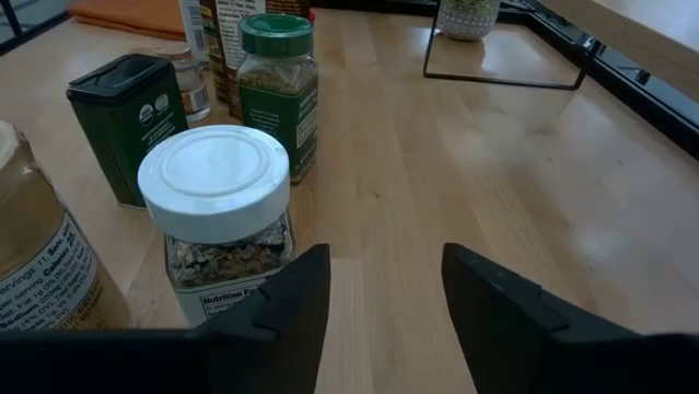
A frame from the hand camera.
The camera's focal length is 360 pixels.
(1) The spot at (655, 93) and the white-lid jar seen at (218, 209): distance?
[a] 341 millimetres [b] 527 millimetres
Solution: [b] 527 millimetres
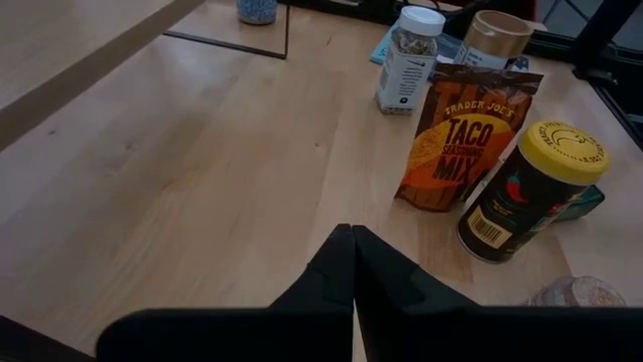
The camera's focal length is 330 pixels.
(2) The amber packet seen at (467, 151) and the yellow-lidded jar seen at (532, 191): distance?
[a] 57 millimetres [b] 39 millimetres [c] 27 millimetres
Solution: [a] 57 millimetres
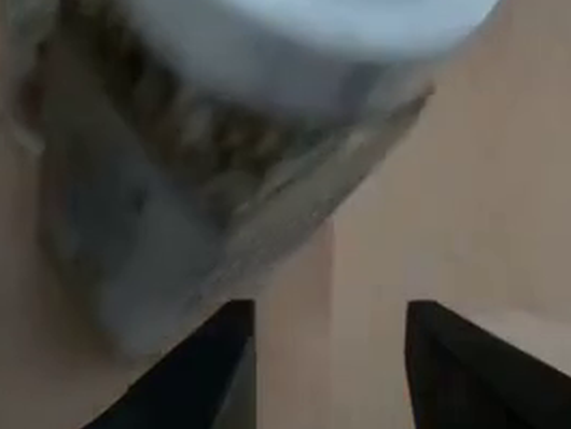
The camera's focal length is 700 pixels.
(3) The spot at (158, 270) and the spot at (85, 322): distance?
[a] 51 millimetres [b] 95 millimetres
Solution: [a] 51 millimetres
